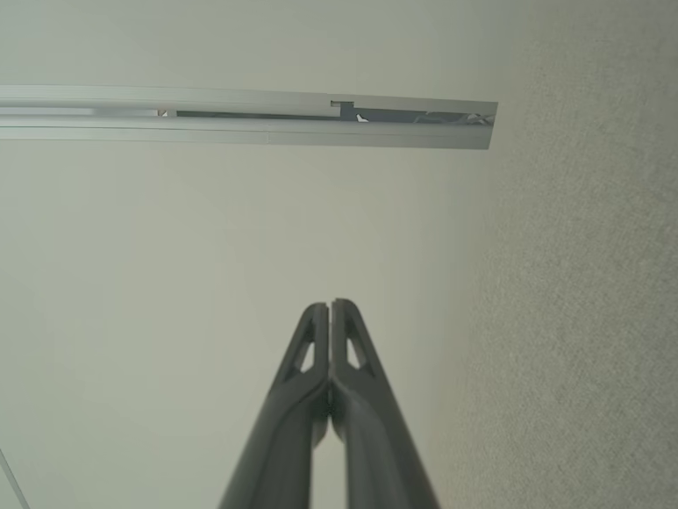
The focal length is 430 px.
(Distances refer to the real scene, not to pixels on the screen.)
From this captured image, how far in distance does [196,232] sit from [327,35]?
0.37 metres

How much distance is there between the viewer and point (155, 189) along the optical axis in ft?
2.28

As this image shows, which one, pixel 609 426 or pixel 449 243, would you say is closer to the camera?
pixel 609 426

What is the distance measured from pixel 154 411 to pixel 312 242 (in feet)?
1.65

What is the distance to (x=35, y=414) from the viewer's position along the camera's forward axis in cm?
87.0

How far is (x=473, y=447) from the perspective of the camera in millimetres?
376

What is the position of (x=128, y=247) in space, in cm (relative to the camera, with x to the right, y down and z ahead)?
(-36.1, -1.3, 73.2)

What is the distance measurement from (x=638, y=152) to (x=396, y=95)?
496mm

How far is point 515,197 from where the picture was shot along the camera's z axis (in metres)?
0.33

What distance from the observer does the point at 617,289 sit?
0.20 metres

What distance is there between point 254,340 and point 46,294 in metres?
0.39

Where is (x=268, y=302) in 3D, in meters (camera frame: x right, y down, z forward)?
(-0.129, 0.087, 0.782)

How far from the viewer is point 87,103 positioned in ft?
2.09

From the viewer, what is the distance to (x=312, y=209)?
2.355ft

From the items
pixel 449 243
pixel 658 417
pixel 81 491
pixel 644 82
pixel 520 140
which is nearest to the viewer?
pixel 658 417

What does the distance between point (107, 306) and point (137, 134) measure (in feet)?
1.06

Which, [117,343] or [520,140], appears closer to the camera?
[520,140]

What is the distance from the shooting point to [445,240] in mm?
744

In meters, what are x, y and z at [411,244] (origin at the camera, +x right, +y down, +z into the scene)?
(0.124, -0.017, 0.745)

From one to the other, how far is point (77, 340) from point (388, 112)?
700mm

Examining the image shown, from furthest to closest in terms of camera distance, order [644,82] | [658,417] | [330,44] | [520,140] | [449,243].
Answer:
[449,243], [330,44], [520,140], [644,82], [658,417]

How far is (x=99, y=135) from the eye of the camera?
2.156 feet

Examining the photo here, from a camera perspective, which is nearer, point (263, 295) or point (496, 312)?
point (496, 312)
